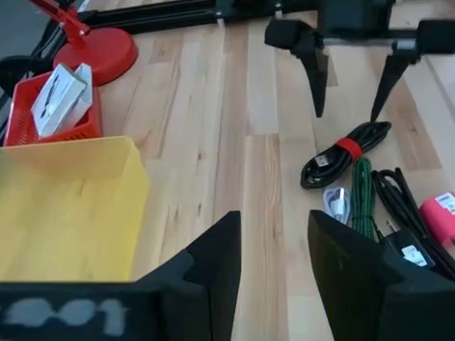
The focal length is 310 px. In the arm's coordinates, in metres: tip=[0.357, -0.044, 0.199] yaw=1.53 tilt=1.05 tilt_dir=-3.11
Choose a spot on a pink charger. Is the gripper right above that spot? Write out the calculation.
Pink charger: at (451, 221)
Where the gripper would land: below the image
Gap right in the image ≈ 0.151 m
Gap up in the image ≈ 0.087 m
Image right, in the arm's axes = (cos(yaw), sin(yaw)) = (cos(1.53), sin(1.53)) = (0.041, 0.999)
Image up, in the arm's axes = (-sin(yaw), cos(yaw)) = (-0.999, 0.041)
Move = gap right * image right + gap up * image up = 0.151 * (0.041, 0.999) + 0.087 * (-0.999, 0.041) = (-0.081, 0.154) m
Goal = tip + move = (0.357, -0.044) + (-0.081, 0.154) = (0.276, 0.110) m
Length of the move = sqrt((-0.081)^2 + 0.154^2) = 0.174 m
Lined up (within 0.02 m)? 0.174 >= 0.02, so no
